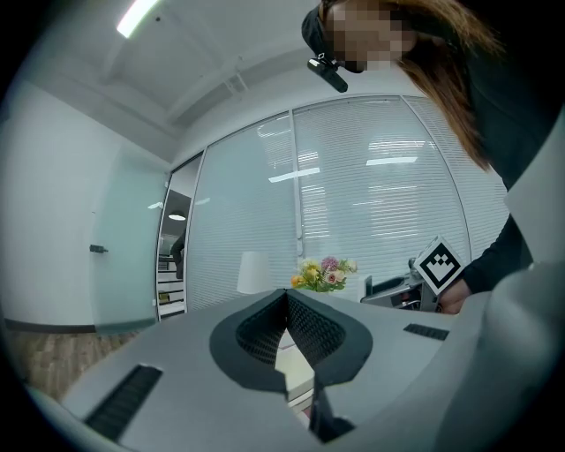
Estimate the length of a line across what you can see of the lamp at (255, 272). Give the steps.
True size ≈ 12.3 cm
Edge pixels: (239, 272), (268, 272)
Apparent size = 268 - 239 = 29 px
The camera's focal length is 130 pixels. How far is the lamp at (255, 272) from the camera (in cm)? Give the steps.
Distance = focal length × true size / apparent size = 130 × 12.3 / 29 = 55.1 cm
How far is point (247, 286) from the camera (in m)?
0.505
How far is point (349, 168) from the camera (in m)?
0.765
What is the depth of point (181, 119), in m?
1.792
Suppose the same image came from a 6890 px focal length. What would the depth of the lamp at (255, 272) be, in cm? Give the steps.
Distance = focal length × true size / apparent size = 6890 × 12.3 / 29 = 2922.3 cm
